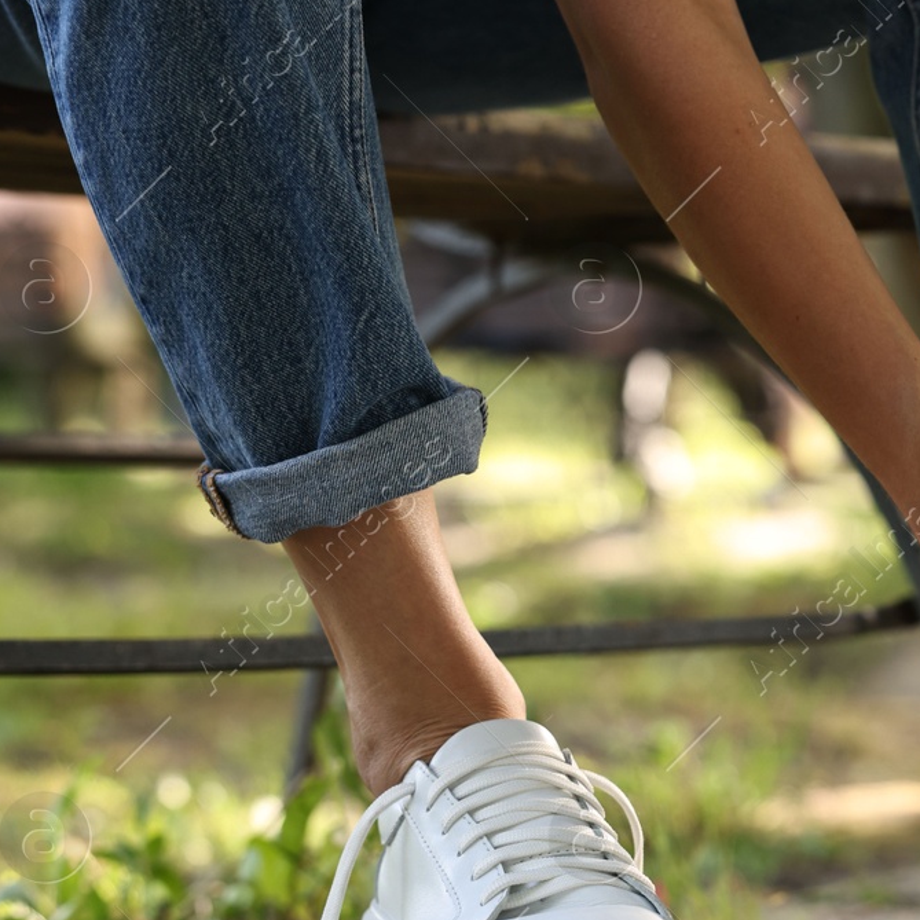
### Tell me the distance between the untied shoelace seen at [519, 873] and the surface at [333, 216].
Approx. 0.29 meters

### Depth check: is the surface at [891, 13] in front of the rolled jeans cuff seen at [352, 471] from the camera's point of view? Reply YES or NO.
NO

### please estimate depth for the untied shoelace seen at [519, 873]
Approx. 1.29 meters

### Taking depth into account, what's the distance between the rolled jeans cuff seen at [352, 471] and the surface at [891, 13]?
Approx. 0.38 meters

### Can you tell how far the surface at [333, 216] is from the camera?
Approx. 1.29 meters

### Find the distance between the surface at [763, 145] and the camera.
Approx. 1.30 meters

